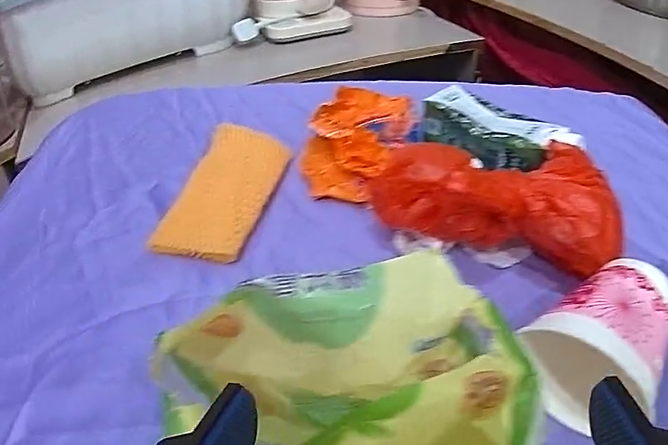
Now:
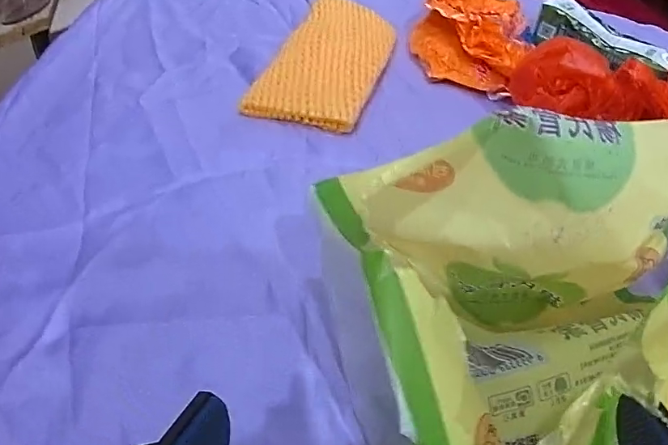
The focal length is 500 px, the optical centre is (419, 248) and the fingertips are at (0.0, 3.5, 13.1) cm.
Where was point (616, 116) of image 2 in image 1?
[464, 217]
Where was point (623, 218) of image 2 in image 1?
[379, 348]
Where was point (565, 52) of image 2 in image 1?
[409, 164]
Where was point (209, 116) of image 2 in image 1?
[126, 254]
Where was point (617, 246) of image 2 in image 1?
[380, 370]
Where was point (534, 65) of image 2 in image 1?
[385, 180]
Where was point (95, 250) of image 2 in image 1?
[42, 374]
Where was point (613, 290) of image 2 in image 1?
[390, 404]
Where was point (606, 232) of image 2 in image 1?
[364, 361]
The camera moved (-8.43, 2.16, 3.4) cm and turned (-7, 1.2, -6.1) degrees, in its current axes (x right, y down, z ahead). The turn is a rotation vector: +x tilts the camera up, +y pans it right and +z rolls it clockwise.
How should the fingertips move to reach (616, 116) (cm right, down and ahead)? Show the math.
In image 1: (464, 217)
Lens distortion: too large to triangulate
Depth by eye ≈ 25.2 cm
Right of the camera ≈ 10.8 cm
Down from the camera ≈ -7.2 cm
Offset = (right, down, depth) - fingertips = (10.8, -7.2, 25.2) - (0.0, 3.5, 13.1) = (10.8, -10.7, 12.1) cm
Would closing now pinch that exact spot? no
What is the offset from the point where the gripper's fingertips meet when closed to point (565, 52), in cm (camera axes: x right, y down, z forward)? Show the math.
In image 1: (409, 164)
Lens distortion: too large to triangulate
Depth by eye ≈ 25.1 cm
Right of the camera ≈ 8.0 cm
Down from the camera ≈ -10.8 cm
Offset = (right, down, depth) - fingertips = (8.0, -10.8, 25.1) - (0.0, 3.5, 13.1) = (8.0, -14.3, 12.0) cm
Would closing now pinch that exact spot? no
